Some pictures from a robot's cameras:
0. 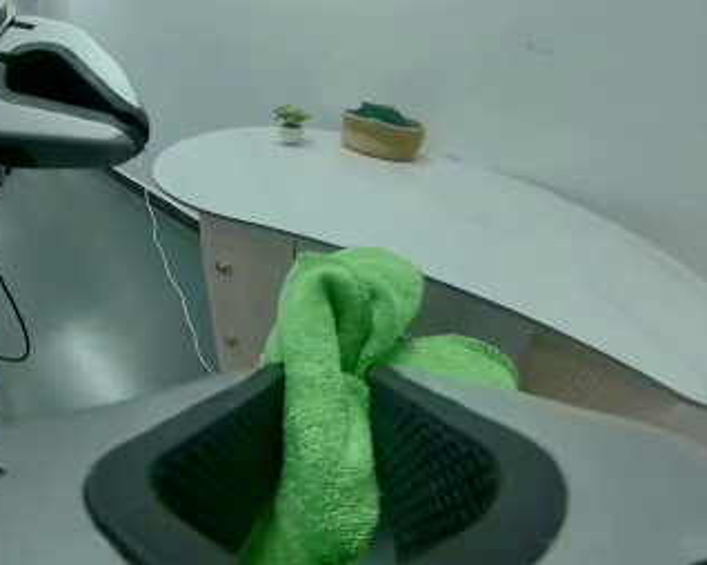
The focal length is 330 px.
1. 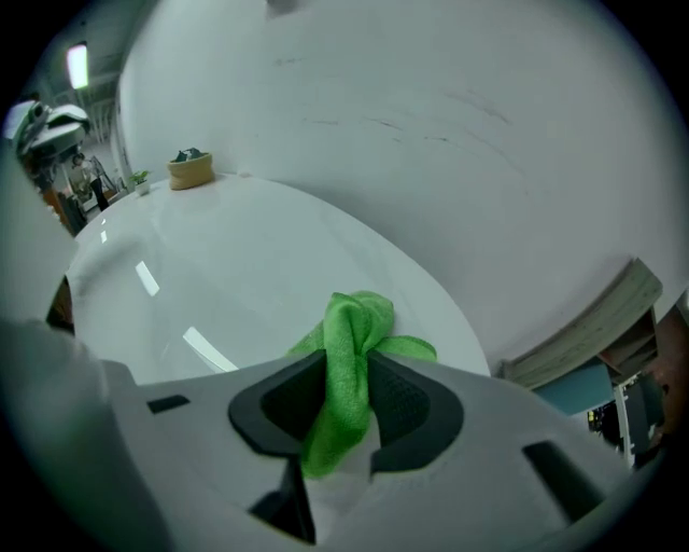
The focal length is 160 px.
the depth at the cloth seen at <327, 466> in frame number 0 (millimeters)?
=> approximately 99 millimetres
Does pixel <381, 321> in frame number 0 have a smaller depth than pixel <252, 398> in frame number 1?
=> no
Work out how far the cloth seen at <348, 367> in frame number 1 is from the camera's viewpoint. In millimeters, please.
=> approximately 95 millimetres
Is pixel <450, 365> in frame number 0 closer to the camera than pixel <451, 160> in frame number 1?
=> yes
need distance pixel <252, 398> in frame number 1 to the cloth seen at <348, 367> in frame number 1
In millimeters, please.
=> approximately 64 millimetres
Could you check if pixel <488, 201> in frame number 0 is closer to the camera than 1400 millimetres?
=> yes
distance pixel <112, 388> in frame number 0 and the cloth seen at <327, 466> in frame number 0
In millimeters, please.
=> approximately 1240 millimetres
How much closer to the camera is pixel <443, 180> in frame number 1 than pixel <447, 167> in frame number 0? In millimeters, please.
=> 511 millimetres
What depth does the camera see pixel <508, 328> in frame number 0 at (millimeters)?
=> approximately 415 millimetres
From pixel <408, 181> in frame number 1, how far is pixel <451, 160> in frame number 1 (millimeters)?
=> approximately 93 millimetres
